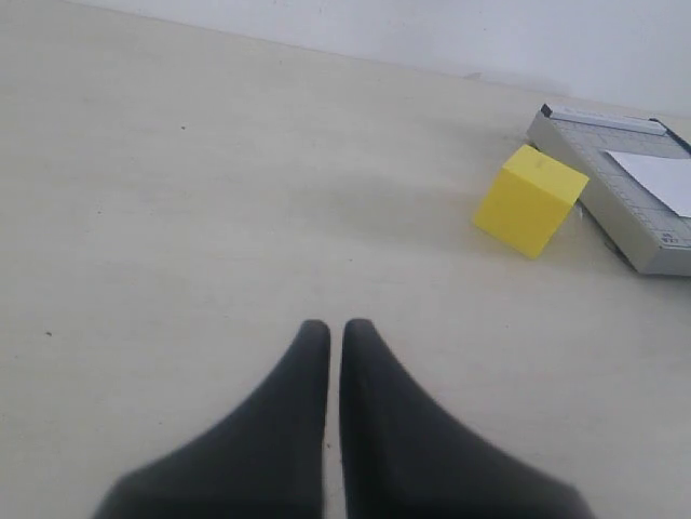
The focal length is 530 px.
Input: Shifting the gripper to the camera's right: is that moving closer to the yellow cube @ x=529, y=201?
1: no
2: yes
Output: 2: yes
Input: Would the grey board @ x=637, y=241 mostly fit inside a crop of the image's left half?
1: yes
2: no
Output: 2: no
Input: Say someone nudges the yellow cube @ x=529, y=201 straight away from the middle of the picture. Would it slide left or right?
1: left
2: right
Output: 2: right
